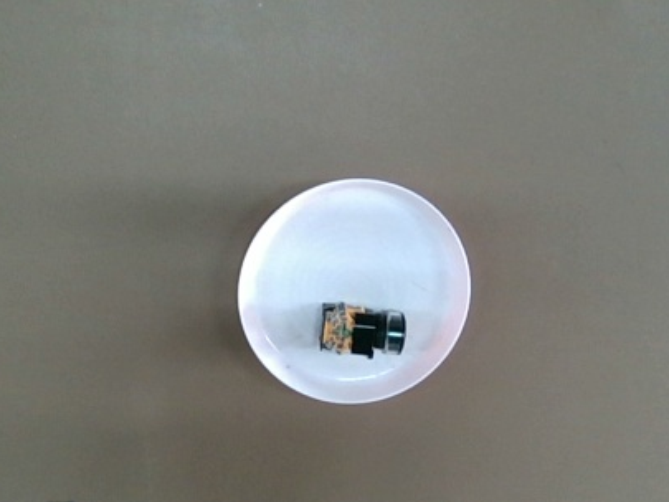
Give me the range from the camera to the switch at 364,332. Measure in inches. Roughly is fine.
20 in
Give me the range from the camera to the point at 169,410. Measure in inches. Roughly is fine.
21 in
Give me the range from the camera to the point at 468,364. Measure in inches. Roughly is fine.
22 in
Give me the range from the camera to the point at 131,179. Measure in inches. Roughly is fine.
19 in
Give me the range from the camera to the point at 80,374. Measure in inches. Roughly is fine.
20 in
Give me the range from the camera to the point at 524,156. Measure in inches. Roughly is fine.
20 in
